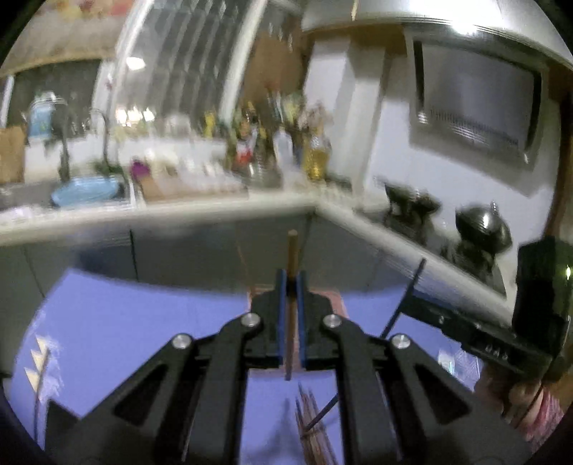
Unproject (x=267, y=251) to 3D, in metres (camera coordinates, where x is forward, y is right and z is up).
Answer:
(0.886, -0.091, -0.100)

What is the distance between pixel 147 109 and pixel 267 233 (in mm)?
957

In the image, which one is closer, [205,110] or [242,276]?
[242,276]

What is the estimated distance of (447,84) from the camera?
0.661 meters

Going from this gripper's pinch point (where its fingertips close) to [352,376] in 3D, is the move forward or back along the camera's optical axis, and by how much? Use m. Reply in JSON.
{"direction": "back", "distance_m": 0.082}

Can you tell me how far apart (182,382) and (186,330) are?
0.370 m

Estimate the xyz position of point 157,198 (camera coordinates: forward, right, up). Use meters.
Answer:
(0.572, -0.393, 0.083)

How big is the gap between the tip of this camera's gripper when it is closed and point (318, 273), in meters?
0.905

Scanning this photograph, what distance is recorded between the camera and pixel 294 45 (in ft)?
3.821

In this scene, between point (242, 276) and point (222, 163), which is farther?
point (222, 163)

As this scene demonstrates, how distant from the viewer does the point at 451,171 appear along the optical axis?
92.8 cm

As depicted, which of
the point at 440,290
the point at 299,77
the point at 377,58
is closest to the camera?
the point at 440,290

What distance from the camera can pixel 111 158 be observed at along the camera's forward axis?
0.710 metres

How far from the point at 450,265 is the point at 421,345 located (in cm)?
35.8

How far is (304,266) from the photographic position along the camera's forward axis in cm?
106.9

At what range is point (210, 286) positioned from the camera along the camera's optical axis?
75.9 cm

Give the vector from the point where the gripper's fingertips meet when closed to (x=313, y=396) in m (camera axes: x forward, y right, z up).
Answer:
(0.156, 0.040, -0.247)

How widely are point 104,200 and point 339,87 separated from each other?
1.274 meters

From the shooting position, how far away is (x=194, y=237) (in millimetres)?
646

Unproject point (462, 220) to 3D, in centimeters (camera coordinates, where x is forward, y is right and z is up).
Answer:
(67.3, 67.3, 2.5)

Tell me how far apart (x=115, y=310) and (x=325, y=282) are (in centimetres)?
84.3

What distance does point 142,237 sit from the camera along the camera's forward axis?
1.724ft

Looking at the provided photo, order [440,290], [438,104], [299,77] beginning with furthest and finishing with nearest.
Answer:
[299,77] > [438,104] > [440,290]

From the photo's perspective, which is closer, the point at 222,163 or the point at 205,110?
the point at 222,163

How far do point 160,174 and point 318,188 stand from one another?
0.752 m

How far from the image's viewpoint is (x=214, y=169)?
2.754 feet

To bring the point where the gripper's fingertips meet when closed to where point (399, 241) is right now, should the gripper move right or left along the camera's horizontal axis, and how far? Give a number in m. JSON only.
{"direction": "right", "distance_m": 0.393}
